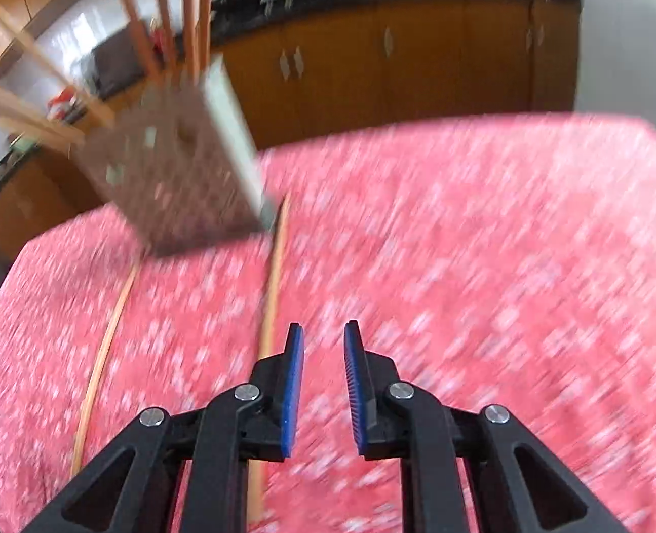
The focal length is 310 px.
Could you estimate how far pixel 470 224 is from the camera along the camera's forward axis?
22.1 centimetres

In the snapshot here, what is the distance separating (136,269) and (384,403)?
28.6 cm

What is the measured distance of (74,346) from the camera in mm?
222

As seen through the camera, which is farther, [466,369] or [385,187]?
[385,187]

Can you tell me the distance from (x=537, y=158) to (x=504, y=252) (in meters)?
0.148

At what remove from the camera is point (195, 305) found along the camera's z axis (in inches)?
8.84

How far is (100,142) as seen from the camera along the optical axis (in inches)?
6.58

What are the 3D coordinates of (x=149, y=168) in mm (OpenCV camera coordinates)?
(-132, -71, 196)

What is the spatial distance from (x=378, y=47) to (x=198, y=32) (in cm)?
120.7

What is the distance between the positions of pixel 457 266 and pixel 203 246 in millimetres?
209

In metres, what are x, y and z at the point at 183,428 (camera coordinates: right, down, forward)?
(-0.037, 0.043, 0.068)

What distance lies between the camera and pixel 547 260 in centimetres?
18.2

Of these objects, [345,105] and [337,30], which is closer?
[337,30]

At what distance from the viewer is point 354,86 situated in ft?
3.823

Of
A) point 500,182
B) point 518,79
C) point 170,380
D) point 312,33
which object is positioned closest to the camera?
point 170,380

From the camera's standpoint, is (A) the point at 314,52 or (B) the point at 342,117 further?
(B) the point at 342,117

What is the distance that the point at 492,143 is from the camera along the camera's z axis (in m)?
0.286

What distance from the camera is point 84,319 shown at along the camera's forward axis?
24.3 centimetres

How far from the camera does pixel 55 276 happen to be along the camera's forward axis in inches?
12.12

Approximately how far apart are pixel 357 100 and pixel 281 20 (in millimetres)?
485

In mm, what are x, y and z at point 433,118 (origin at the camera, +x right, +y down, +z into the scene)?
(504, -695, 1303)

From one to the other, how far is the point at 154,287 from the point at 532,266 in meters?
0.304

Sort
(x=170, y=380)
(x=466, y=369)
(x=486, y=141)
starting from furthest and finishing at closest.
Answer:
(x=486, y=141), (x=170, y=380), (x=466, y=369)
